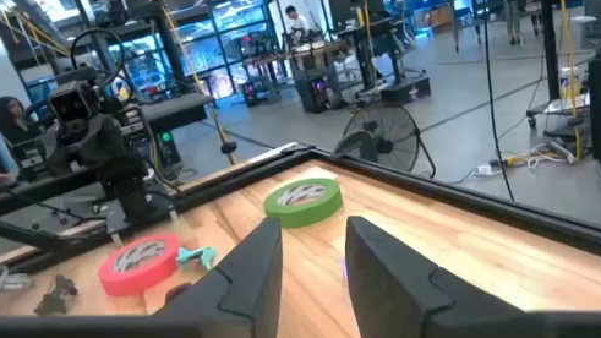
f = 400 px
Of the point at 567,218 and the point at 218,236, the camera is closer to the point at 567,218.
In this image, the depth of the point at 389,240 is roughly 9.0 cm.
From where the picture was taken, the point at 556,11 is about 329.8 cm away.
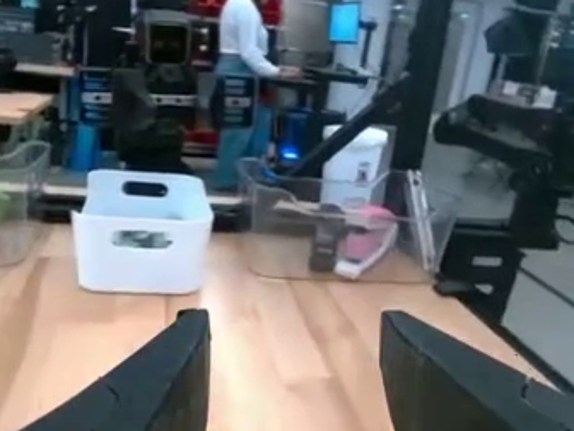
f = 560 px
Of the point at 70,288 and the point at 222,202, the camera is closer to the point at 70,288.
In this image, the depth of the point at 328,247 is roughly 63.7 cm.
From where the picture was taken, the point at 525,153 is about 87.2 cm away.
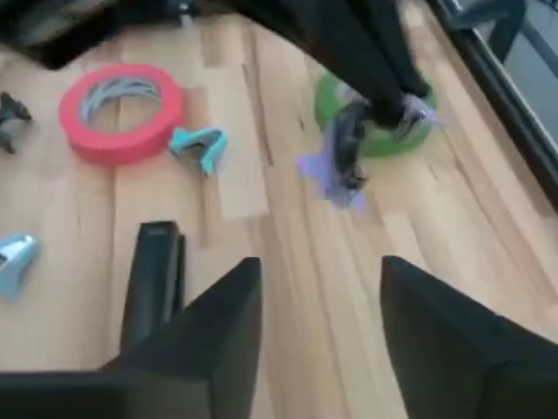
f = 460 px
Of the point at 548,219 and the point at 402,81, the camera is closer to the point at 402,81.
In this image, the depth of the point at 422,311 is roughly 8.1 cm.
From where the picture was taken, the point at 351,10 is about 13.7 cm away.
